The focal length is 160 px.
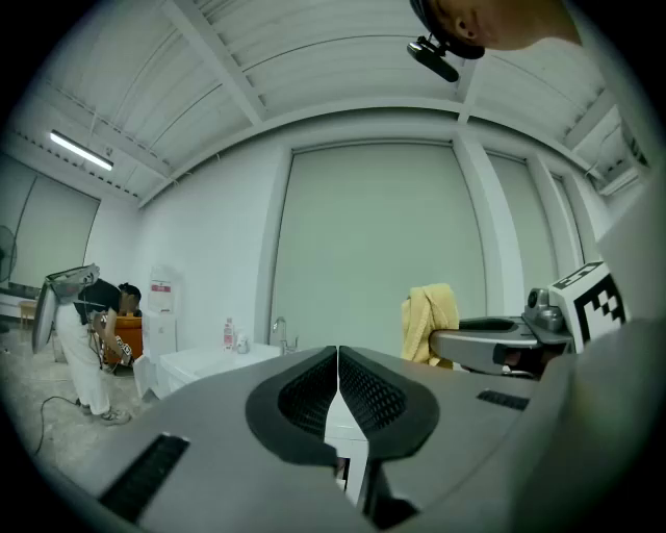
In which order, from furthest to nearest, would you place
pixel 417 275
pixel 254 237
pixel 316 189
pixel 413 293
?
pixel 316 189, pixel 254 237, pixel 417 275, pixel 413 293

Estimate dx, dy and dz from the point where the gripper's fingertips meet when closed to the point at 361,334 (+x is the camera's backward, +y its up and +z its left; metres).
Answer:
(-0.820, -0.369, -0.162)

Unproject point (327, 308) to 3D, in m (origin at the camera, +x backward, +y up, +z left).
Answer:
(-1.006, -0.271, 0.047)

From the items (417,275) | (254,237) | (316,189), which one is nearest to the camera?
(417,275)

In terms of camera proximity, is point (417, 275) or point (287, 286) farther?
point (287, 286)

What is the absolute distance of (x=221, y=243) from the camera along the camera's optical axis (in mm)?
1123

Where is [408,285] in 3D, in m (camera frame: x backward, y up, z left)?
(-0.927, -0.116, -0.463)

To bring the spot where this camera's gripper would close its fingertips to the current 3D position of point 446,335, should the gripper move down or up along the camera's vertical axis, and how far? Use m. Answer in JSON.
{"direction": "down", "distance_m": 0.020}

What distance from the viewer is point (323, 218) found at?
1146mm

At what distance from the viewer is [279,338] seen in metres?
1.032

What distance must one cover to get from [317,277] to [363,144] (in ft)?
4.210

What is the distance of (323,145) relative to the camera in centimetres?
130.1

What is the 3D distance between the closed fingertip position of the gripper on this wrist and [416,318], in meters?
0.108

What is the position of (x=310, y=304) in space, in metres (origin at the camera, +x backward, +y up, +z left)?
(-1.035, -0.251, 0.160)

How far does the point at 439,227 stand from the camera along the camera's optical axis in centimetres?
95.1

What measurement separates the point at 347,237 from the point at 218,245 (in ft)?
3.466

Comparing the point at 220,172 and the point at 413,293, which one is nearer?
the point at 413,293

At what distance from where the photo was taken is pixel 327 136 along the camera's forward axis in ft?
4.028

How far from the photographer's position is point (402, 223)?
3.322 ft

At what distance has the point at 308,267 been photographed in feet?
3.581

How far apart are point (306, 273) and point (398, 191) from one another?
0.913 m

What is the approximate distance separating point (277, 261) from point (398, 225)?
0.915 metres

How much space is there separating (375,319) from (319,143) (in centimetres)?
162.6

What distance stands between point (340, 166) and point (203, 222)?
1.400 metres

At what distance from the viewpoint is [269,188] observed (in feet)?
3.685

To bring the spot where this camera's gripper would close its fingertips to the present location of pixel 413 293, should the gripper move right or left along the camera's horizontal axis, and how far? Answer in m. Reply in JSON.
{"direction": "right", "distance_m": 0.091}
